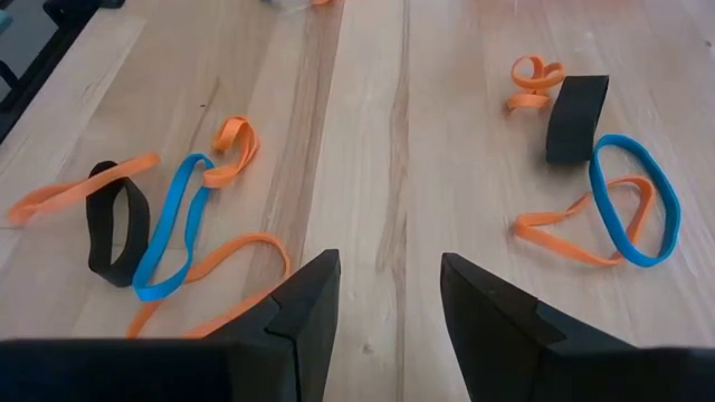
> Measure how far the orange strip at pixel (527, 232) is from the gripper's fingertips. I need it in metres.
0.087
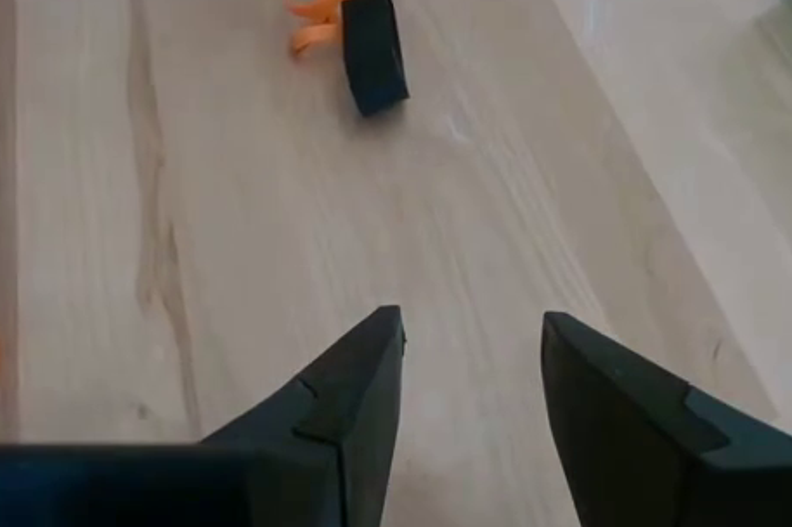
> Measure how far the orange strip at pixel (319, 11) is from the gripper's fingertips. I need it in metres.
0.175
